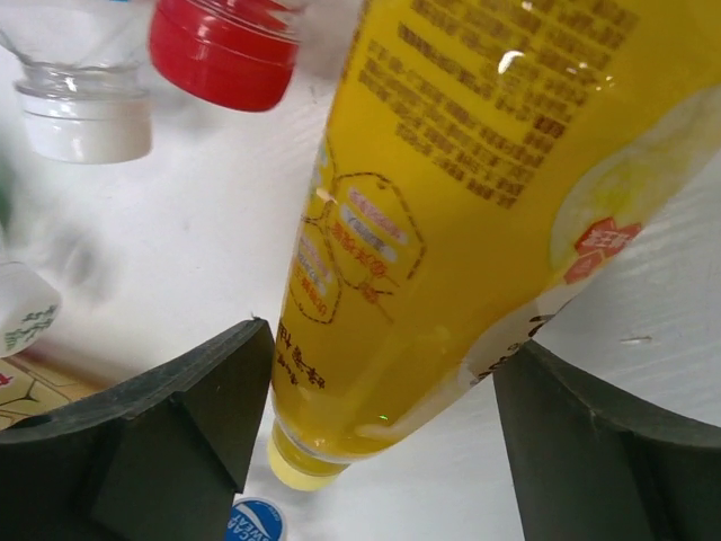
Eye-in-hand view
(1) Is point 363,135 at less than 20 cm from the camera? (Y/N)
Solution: Y
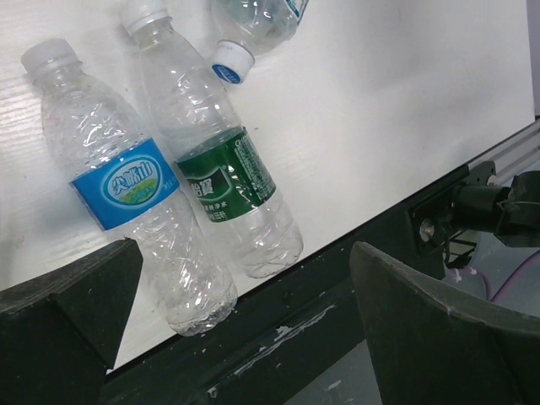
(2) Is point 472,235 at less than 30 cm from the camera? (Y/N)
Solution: N
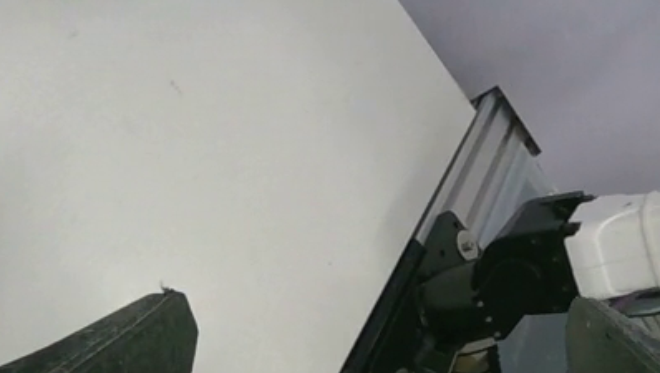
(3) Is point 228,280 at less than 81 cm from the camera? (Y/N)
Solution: Y
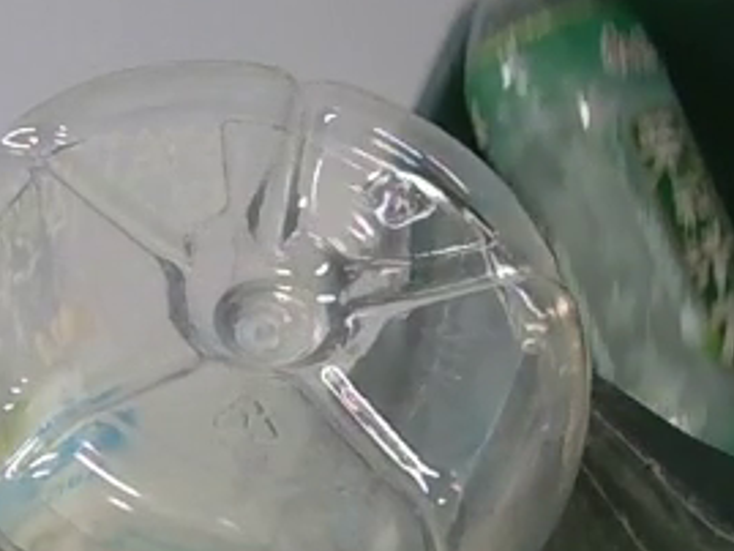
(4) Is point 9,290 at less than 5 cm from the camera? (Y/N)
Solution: N
